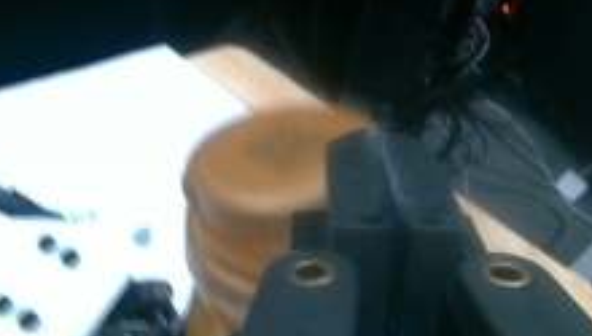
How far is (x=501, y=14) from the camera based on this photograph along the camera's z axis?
1910 millimetres

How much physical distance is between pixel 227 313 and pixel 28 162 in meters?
0.391

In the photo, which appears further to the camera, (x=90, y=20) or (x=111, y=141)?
(x=90, y=20)

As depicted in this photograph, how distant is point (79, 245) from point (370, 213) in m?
0.098

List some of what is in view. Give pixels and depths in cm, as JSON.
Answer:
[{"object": "cap", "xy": [262, 205], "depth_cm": 9.4}]

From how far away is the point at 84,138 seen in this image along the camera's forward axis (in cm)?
48.9

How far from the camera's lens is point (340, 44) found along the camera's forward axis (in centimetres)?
160.0

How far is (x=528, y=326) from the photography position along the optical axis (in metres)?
0.060

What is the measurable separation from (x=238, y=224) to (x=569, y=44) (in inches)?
74.45

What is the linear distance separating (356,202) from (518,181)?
1.830m

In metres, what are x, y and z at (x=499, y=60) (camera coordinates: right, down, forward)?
(0.705, -0.373, 1.986)

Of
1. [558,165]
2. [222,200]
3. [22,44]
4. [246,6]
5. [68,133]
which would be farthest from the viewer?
[558,165]

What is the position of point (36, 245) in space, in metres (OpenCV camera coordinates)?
(-0.065, 0.019, 0.150)

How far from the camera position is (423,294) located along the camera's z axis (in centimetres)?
7.9

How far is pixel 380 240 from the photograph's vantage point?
7.9 centimetres

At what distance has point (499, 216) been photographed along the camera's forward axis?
164.2 cm

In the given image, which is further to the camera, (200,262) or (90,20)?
(90,20)

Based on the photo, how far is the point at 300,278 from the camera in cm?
7.2
